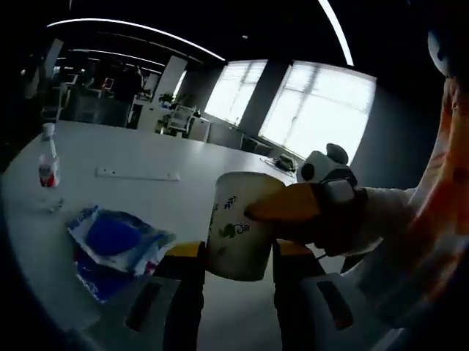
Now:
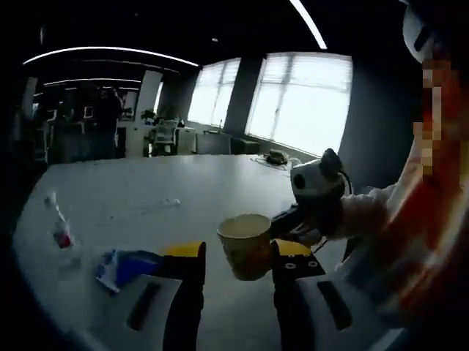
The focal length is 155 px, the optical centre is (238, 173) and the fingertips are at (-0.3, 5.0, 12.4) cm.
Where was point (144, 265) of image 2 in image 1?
[124, 227]
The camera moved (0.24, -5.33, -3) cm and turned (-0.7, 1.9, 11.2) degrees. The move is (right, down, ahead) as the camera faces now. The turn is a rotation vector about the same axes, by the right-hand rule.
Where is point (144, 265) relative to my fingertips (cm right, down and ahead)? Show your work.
In image 1: (124, 227)
Lens distortion: too large to triangulate
Estimated depth ≈ 22.4 cm
Right of the camera ≈ -18.6 cm
Down from the camera ≈ 18.2 cm
From the fingertips = (right, down, depth) - fingertips = (-18.6, 18.2, 22.4) - (-0.3, 5.0, 12.4) = (-18.3, 13.2, 10.0) cm
Is that point where the fingertips would close? no
